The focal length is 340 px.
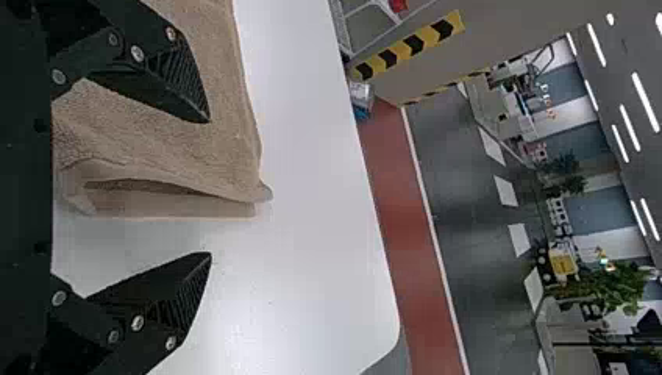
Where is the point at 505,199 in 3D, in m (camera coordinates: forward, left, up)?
(6.529, -3.266, -0.255)

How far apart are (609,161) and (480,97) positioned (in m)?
8.881

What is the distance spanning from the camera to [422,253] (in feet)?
8.695

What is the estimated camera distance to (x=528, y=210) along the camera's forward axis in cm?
884.9

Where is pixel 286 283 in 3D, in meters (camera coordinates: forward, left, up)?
(0.318, 0.047, -0.091)

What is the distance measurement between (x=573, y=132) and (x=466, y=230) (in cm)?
1131.5

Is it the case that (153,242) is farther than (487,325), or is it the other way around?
(487,325)

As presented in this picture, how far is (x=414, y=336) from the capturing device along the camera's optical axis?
2189 mm

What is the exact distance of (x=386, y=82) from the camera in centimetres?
251.3

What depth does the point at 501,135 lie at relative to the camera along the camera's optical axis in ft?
25.036

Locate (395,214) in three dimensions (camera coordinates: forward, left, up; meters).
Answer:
(2.463, -0.432, -0.209)

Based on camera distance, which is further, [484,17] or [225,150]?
[484,17]

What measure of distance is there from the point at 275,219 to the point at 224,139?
9.2cm

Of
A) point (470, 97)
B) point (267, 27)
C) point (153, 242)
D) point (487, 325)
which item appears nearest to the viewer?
point (153, 242)

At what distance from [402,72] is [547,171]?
12.923 meters

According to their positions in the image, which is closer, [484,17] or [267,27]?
[267,27]

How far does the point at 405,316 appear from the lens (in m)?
2.163

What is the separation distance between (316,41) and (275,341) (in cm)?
40.4

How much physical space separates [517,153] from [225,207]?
11795 mm

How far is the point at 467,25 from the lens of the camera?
201.8 centimetres

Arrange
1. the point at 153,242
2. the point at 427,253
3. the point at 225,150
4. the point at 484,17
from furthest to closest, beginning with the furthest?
the point at 427,253 → the point at 484,17 → the point at 225,150 → the point at 153,242

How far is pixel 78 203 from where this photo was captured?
198 mm

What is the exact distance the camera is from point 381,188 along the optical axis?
2.389m
